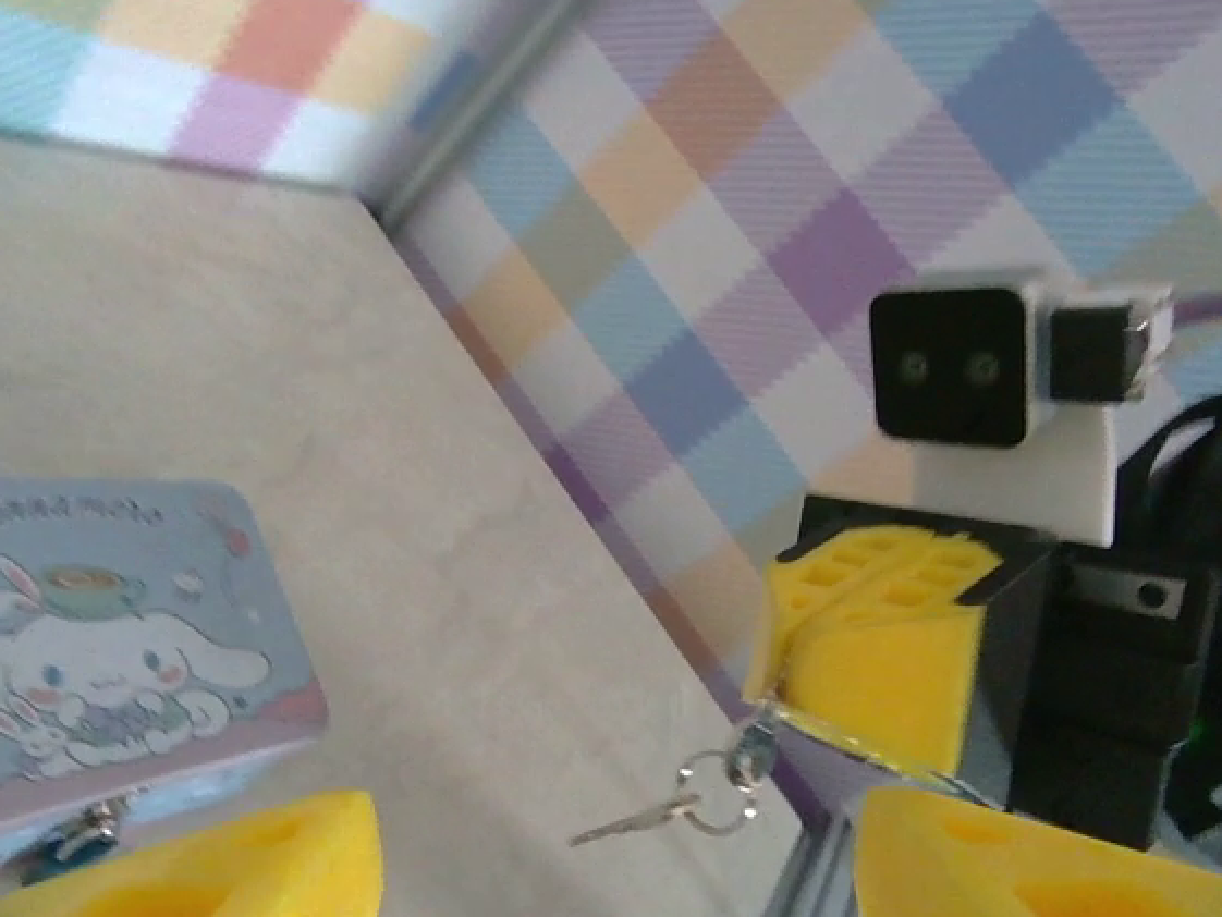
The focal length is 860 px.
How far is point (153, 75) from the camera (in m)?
0.572
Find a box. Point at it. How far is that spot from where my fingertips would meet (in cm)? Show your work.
Where the fingertips would meet: pixel (617, 834), depth ≈ 9.3 cm
Box: pixel (116, 654), depth ≈ 31.5 cm
Ahead = object depth - fingertip depth = 31.5 - 9.3 = 22.2 cm
Right of the fingertips ≈ -18.4 cm
Down from the fingertips ≈ 1.8 cm
Total distance = √(ahead² + right² + down²) = √(22.2² + (-18.4)² + 1.8²) = 28.9 cm
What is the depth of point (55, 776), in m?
0.277
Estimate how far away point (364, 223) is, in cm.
79.8
